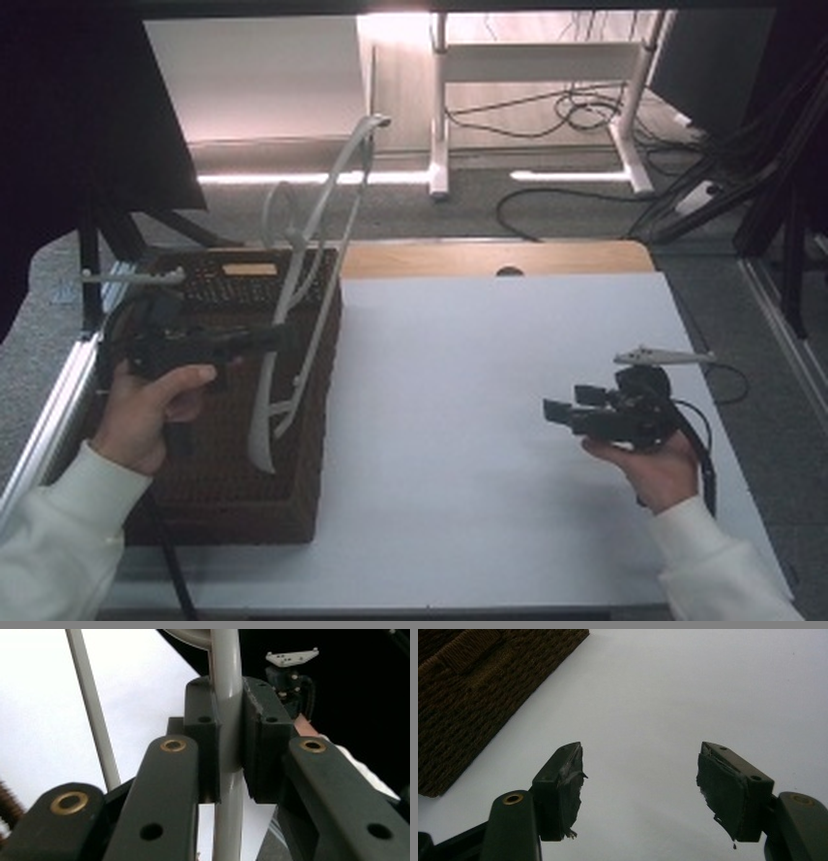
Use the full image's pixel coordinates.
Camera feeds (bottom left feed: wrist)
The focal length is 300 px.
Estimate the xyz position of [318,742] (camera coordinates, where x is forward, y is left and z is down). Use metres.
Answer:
(0.080, -0.031, -0.001)

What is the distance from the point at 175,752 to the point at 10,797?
0.503 ft

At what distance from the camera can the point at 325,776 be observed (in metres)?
0.067

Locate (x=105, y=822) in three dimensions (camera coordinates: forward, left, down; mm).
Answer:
(64, 21, 16)

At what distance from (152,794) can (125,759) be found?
354 millimetres

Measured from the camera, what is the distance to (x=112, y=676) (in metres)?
0.488

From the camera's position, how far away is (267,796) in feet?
0.299

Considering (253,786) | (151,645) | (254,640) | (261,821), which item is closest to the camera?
(253,786)

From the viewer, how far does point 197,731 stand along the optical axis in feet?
0.276

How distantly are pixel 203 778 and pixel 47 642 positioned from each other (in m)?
0.465

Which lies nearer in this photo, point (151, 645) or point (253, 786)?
point (253, 786)

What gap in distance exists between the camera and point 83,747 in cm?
37.3

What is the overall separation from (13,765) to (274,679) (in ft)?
1.132

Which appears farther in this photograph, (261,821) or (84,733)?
(261,821)

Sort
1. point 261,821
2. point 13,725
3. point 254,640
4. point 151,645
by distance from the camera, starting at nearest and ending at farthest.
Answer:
point 13,725
point 261,821
point 151,645
point 254,640

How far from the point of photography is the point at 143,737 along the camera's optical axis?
17.70 inches

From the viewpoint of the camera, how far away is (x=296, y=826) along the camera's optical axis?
7.8cm

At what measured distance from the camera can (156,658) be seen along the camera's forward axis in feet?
2.027

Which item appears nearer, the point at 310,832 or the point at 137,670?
the point at 310,832

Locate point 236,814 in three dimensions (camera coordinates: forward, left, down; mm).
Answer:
(104, -11, 24)

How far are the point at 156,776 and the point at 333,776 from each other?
0.131ft

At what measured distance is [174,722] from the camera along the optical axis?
9.9 cm
